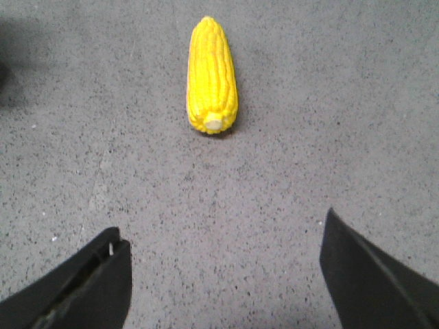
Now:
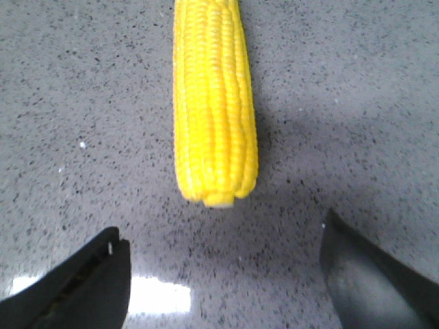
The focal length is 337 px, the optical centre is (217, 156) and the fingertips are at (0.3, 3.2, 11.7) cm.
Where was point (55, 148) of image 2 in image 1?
[110, 112]
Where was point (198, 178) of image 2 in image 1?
[200, 101]
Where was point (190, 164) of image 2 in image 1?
[195, 93]
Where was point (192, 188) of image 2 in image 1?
[196, 109]
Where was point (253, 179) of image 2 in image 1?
[234, 104]
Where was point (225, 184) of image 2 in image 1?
[216, 102]
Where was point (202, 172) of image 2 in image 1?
[202, 97]
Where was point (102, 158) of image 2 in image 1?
[139, 117]
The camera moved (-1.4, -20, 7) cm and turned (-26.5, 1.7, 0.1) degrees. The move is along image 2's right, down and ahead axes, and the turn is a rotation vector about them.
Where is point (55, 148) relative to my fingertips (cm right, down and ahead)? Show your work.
Same point in image 1: (110, 112)
Lens distortion: small
Without the rotation = (110, 112) rotated by (26.5, -1.7, -0.1) degrees = (76, -72)
Disparity in y = -72 - 148 = -220 px
Pixels from centre = -72 - 156 = -228 px
Depth = (focal length · move down - pixels from centre · move ahead) / disparity = (337 · (-20) - (-228) · 7) / (-220) = (-6740 - (-1596)) / (-220) = -5144 / (-220) = 23.4 cm
Right of the camera = (x - centre x) · depth / focal length = (55 - 217) · 23.4 / 337 = -11.2 cm
Down from the camera = (y - centre y) · depth / focal length = (148 - 156) · 23.4 / 337 = -0.6 cm
Offset = (right, down, depth) - fingertips = (-11.2, -0.6, 23.4) - (0.3, 3.2, 11.7) = (-11.5, -3.8, 11.7) cm
If I closed now, would that point be between the fingertips? no
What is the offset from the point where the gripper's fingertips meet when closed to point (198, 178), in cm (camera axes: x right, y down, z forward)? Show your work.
Same point in image 1: (200, 101)
Lens distortion: small
Without the rotation = (200, 101) rotated by (26.5, -1.7, -0.1) degrees = (185, -87)
Disparity in y = -87 - 178 = -265 px
Pixels from centre = -87 - 156 = -243 px
Depth = (focal length · move down - pixels from centre · move ahead) / disparity = (337 · (-20) - (-243) · 7) / (-265) = (-6740 - (-1701)) / (-265) = -5039 / (-265) = 19.0 cm
Right of the camera = (x - centre x) · depth / focal length = (198 - 217) · 19.0 / 337 = -1.1 cm
Down from the camera = (y - centre y) · depth / focal length = (178 - 156) · 19.0 / 337 = 1.2 cm
Offset = (right, down, depth) - fingertips = (-1.1, 1.2, 19.0) - (0.3, 3.2, 11.7) = (-1.4, -2.0, 7.3) cm
If I closed now, would that point be between the fingertips? no
